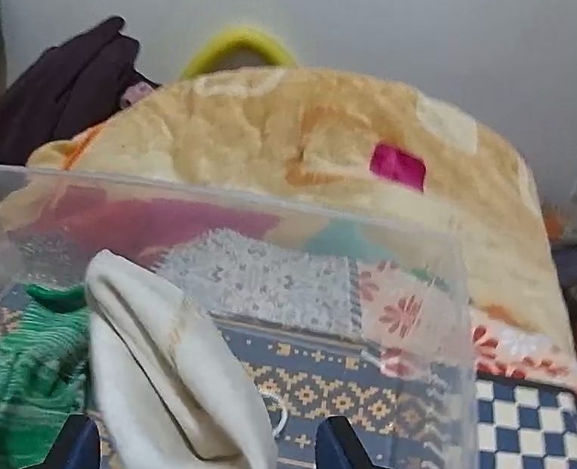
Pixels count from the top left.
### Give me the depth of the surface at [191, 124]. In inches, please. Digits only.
28.0

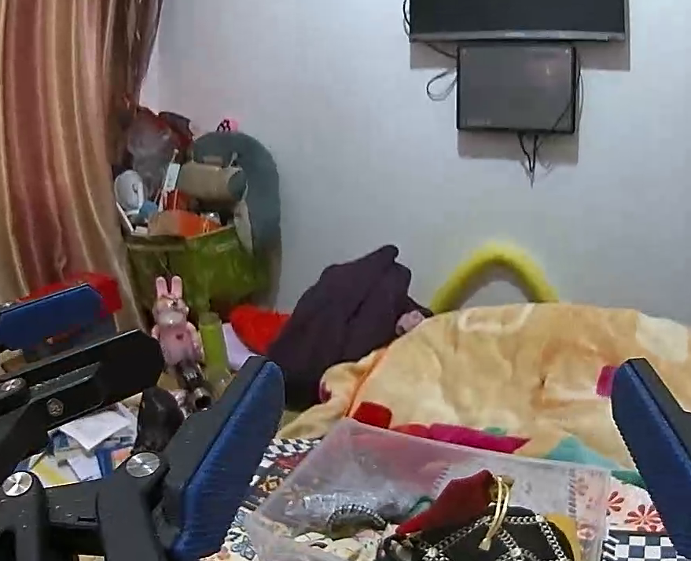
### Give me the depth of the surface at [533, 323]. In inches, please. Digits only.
35.6

